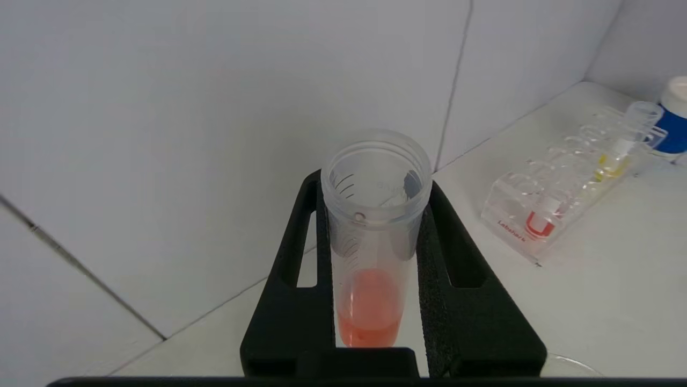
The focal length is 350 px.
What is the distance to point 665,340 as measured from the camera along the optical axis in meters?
0.343

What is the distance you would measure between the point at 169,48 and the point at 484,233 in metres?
0.390

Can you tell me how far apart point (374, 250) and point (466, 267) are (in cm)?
3.1

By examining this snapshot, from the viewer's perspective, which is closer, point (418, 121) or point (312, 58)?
point (312, 58)

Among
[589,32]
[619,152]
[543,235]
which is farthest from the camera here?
[589,32]

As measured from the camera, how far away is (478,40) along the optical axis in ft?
1.243

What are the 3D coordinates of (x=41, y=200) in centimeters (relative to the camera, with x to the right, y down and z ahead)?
(-18.4, 0.6, 21.2)

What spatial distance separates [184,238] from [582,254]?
1.440ft

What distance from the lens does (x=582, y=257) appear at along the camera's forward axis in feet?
1.333

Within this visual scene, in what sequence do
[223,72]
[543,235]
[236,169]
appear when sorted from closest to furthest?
[223,72] → [236,169] → [543,235]

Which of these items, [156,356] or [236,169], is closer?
[236,169]

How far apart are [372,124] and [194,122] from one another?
18.2cm

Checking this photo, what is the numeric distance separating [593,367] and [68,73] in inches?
18.70

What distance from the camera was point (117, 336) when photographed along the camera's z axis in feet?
1.048

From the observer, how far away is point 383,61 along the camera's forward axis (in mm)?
315

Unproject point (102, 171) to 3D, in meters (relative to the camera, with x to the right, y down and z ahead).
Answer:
(-0.155, -0.013, 0.224)

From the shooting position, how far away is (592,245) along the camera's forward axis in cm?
41.5

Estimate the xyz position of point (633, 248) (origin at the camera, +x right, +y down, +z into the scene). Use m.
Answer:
(0.352, 0.068, 0.411)

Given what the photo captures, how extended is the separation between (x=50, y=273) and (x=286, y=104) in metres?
0.211

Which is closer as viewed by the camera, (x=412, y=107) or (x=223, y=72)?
(x=223, y=72)

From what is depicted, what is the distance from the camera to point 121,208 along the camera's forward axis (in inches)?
9.74

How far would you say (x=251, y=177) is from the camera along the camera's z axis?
0.306 m

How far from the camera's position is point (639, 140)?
0.418 metres
